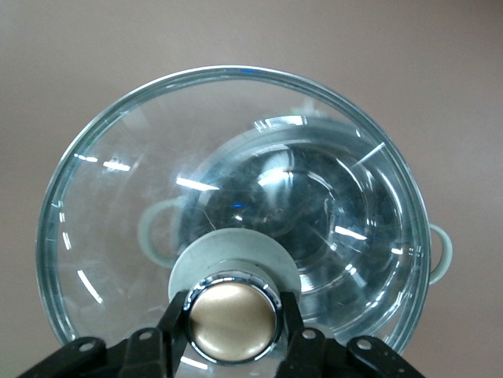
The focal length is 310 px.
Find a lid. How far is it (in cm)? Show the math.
Pixel: (210, 149)
Edge pixels: (44, 203), (424, 210)
Size in pixels = √((424 - 44)² + (210 - 203)²) = 380 px
Physical size ≈ 22.5 cm
Depth = focal length × physical size / size in pixels = 310 × 22.5 / 380 = 18.4 cm
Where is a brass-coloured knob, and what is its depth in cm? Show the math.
Pixel: (233, 315)
Edge pixels: (189, 322), (275, 322)
Size in pixels = 275 - 189 = 86 px
Physical size ≈ 3.8 cm
Depth = focal length × physical size / size in pixels = 310 × 3.8 / 86 = 13.7 cm
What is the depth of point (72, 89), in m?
0.39
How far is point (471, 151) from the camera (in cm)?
40.9
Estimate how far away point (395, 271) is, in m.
0.19
